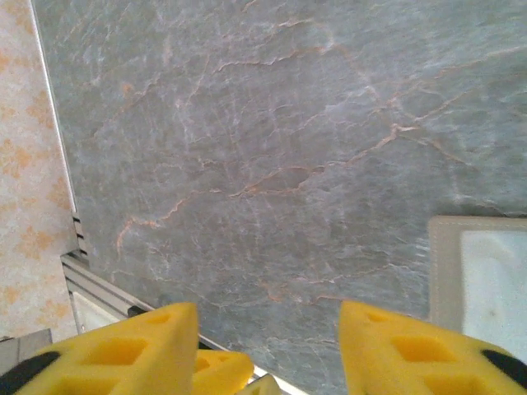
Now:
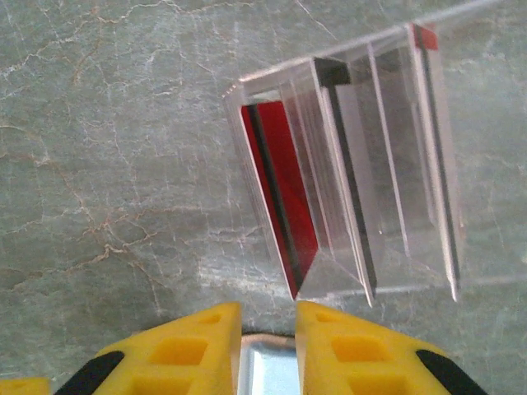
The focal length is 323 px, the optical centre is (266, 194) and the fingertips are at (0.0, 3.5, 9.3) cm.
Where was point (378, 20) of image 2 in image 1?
out of view
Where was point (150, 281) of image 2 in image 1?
[447, 159]
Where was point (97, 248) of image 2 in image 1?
[382, 130]
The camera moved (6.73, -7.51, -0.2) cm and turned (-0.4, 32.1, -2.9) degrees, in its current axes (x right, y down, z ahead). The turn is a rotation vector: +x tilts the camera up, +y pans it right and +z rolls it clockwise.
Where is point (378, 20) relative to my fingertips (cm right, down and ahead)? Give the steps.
Match in image 1: out of view, so can't triangulate
Estimated depth ≈ 15.9 cm
Right of the camera ≈ 5.6 cm
Down from the camera ≈ -8.7 cm
Offset = (right, down, depth) − fingertips = (5.6, -8.7, 15.9) − (0.0, 3.5, 9.3) = (5.6, -12.2, 6.6) cm
If I closed now, would that point be between the fingertips? no
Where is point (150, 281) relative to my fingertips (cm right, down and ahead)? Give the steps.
Match in image 1: (447, 159)
Lens distortion: small
Without the rotation = (447, 159) rotated by (0.4, -32.1, 2.9) degrees = (251, 165)
Parallax in y = 165 − 281 = -116 px
Pixels from centre = 165 − 194 = -29 px
Depth = (focal length × move down − pixels from centre × move ahead) / parallax = (323 × (-7.51) − (-29) × (-0.2)) / (-116) = (-2425.73 − 5.8) / (-116) = -2431.53 / (-116) = 21.0 cm
Right of the camera = (x − centre x) × depth / focal length = (150 − 266) × 21.0 / 323 = -7.5 cm
Down from the camera = (y − centre y) × depth / focal length = (281 − 194) × 21.0 / 323 = 5.7 cm
Offset = (right, down, depth) − fingertips = (-7.5, 5.7, 21.0) − (0.0, 3.5, 9.3) = (-7.5, 2.2, 11.7) cm
If I closed now, would that point be between the fingertips? no
